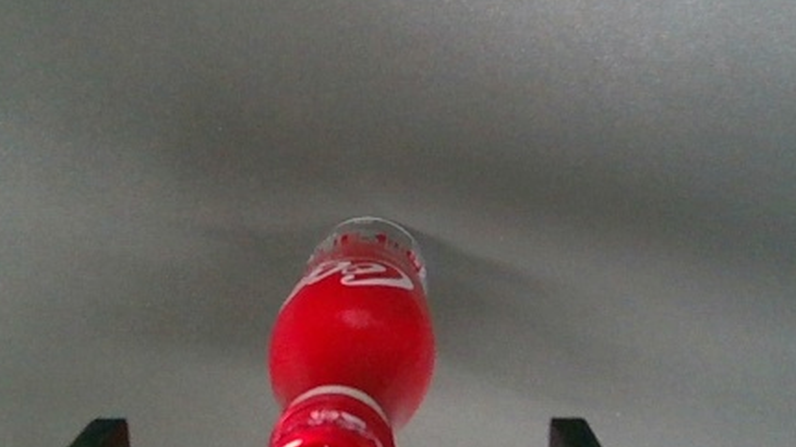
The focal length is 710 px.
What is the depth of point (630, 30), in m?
0.306
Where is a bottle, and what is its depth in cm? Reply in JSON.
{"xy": [353, 351], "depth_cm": 18.2}
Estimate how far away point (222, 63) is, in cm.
31.2
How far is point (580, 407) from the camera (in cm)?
32.8
